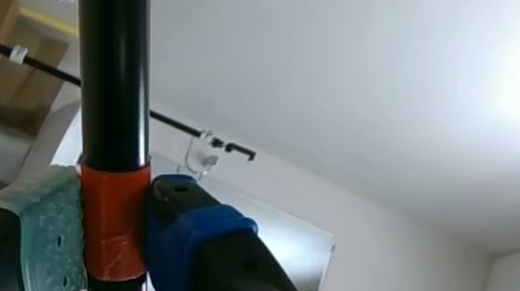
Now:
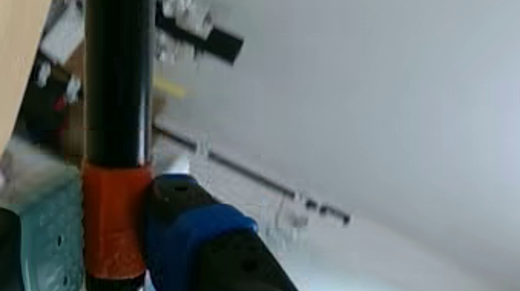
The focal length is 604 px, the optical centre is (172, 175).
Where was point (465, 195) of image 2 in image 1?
[362, 124]
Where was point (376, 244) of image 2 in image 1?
[282, 177]
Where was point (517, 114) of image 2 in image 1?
[406, 44]
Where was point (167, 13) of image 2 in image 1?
out of view
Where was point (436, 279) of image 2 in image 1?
[338, 206]
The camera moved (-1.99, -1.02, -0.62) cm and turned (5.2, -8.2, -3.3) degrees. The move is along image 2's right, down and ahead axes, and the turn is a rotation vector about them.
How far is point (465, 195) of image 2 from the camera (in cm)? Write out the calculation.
Match in image 1: (362, 124)
Lens distortion: small
Corrected for the turn = (362, 124) rotated by (-5.2, 8.2, 3.3) degrees = (463, 192)
Shift in y = 192 - 195 = -3 px, too small to triangulate
Estimated depth: about 198.6 cm
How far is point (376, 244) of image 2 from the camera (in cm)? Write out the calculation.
Match in image 1: (282, 177)
Lens distortion: small
Corrected for the turn = (282, 177) rotated by (-5.2, 8.2, 3.3) degrees = (373, 242)
Shift in x = 373 - 376 = -3 px, too small to triangulate
Estimated depth: about 243.0 cm
